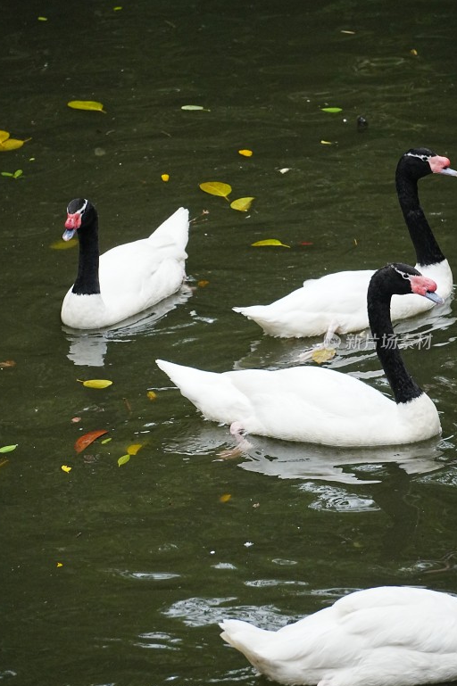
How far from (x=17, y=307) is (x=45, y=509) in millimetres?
5172

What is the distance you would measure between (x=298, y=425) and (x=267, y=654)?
4530mm

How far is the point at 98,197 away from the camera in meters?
21.3

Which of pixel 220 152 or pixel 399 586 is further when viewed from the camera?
pixel 220 152

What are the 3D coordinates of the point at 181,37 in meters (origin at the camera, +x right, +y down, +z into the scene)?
(-0.56, -3.65, 27.86)

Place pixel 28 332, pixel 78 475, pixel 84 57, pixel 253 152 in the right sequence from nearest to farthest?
pixel 78 475
pixel 28 332
pixel 253 152
pixel 84 57

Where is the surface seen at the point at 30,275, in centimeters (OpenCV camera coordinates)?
(-161, -55, 1901)

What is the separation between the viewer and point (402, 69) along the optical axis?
25296 millimetres

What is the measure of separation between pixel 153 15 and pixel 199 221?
31.1 ft

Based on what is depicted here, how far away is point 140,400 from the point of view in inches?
607

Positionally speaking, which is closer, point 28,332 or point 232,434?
point 232,434

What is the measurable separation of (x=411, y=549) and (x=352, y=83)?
13.2m

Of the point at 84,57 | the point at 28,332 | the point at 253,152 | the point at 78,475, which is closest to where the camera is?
the point at 78,475

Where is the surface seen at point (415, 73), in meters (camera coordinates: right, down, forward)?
(2.01, -2.90, 25.05)

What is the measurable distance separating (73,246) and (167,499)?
7.14 meters

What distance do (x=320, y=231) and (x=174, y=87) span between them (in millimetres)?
6274

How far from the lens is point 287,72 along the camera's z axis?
25.5 metres

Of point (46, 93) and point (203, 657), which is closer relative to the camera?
point (203, 657)

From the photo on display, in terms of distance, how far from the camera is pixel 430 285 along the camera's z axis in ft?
48.1

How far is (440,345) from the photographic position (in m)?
16.4

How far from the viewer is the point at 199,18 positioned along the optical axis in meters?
28.8

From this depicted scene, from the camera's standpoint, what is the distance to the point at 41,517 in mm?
12945

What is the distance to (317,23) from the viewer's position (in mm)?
27794
